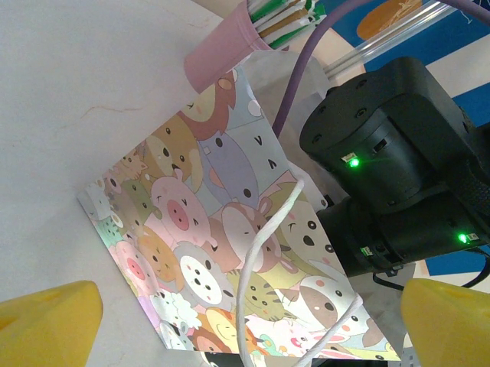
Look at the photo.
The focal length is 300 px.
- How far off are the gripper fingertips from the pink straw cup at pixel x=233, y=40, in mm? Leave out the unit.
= 438
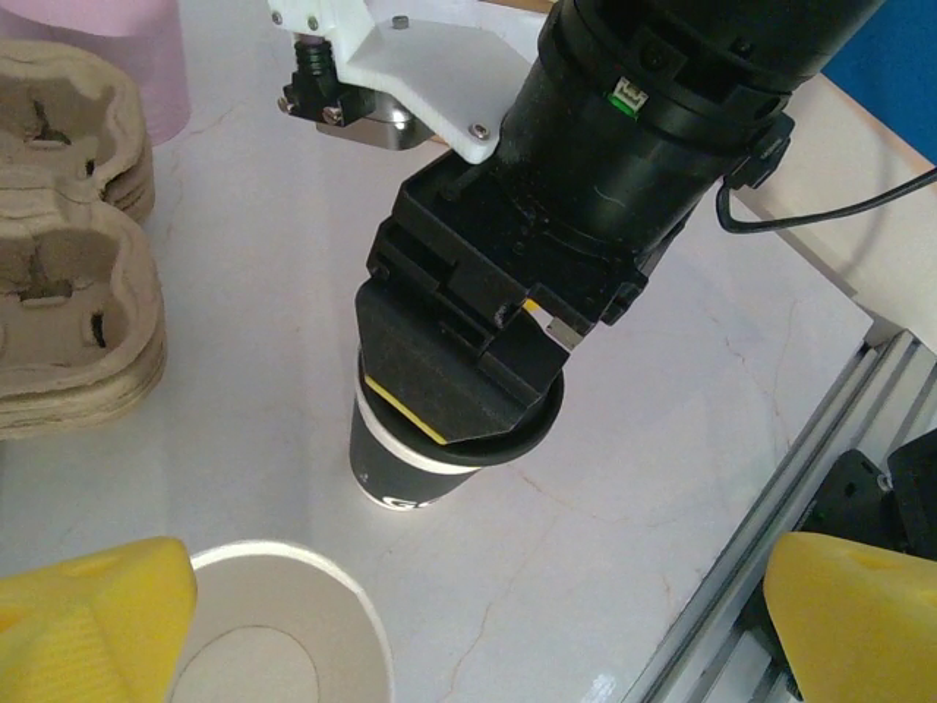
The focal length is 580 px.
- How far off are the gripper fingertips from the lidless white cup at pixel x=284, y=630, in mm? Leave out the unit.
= 206
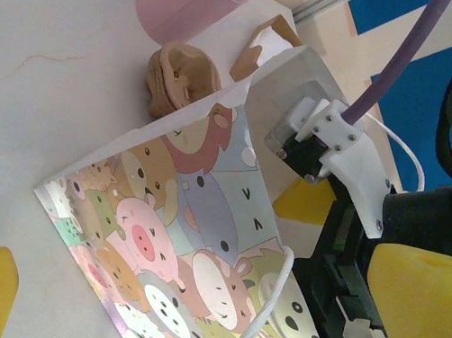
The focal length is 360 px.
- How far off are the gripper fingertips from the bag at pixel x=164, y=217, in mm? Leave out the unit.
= 122
